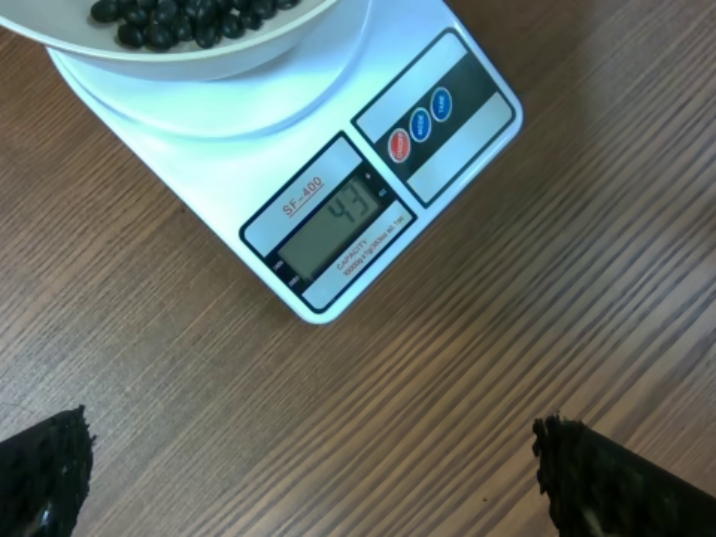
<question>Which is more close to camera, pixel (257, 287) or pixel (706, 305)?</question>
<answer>Pixel (257, 287) is the nearer one.</answer>
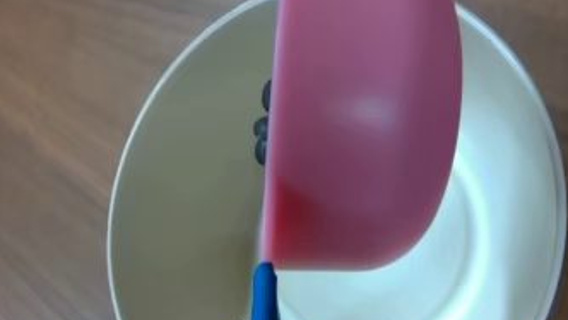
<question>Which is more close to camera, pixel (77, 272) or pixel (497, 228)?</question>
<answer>Pixel (497, 228) is the nearer one.</answer>
